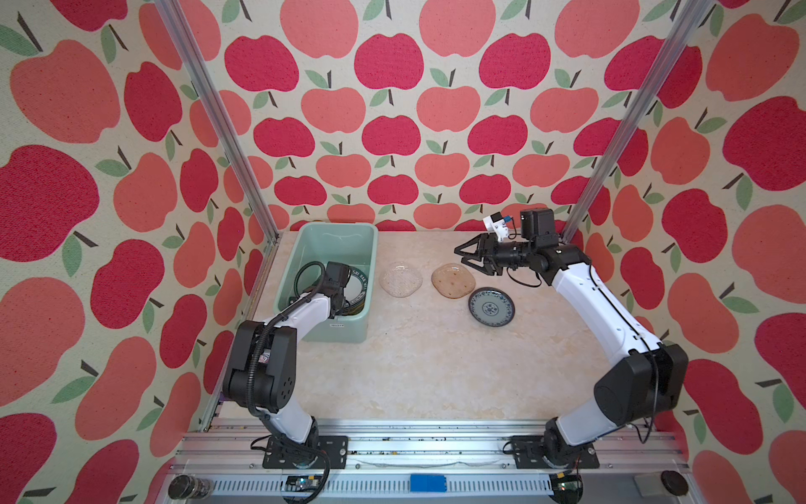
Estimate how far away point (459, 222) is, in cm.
124.4
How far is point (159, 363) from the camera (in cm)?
69.5
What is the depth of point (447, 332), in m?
0.969
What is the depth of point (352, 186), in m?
1.117
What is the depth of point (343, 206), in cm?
116.8
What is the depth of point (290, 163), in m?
1.038
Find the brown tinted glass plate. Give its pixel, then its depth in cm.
(455, 281), 109.4 cm
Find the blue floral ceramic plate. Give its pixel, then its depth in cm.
(491, 306), 102.2 cm
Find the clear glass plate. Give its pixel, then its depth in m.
(400, 280), 1.096 m
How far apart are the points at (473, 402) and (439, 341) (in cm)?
19.3
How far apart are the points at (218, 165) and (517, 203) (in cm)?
102.3
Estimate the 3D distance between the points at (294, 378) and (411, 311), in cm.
54.9
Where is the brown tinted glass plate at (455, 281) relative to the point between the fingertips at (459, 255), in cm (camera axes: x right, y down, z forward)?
4.5, 8.3, 32.4
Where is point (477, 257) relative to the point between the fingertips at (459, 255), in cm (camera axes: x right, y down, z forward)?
2.7, 0.6, -7.9
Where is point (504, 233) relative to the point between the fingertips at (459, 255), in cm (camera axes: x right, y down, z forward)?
10.4, -5.3, -3.2
